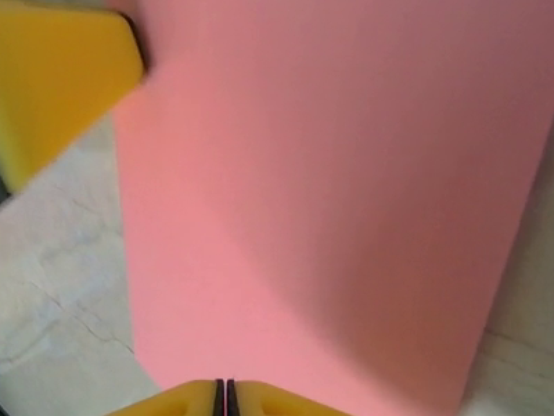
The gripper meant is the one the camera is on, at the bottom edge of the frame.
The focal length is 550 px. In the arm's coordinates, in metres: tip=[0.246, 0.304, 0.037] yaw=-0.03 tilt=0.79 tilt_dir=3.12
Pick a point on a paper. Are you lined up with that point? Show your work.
Paper: at (363, 32)
Where the gripper would land if lowered vertically: (322, 330)
Error right in the picture ≈ 0.003 m
Error up in the picture ≈ 0.059 m
Picture right, in the arm's axes = (cos(yaw), sin(yaw)) = (cos(-0.03), sin(-0.03)) = (1.000, -0.030)
Picture up, in the arm's axes = (-sin(yaw), cos(yaw)) = (0.030, 1.000)
Move = error right * picture right + error up * picture up = 0.003 * (1.000, -0.030) + 0.059 * (0.030, 1.000) = (0.005, 0.059) m
New position = tip + move = (0.246, 0.304) + (0.005, 0.059) = (0.251, 0.363) m
Length of the move = sqrt(0.005^2 + 0.059^2) = 0.059 m
Lined up (within 0.02 m)? 0.059 >= 0.02, so no
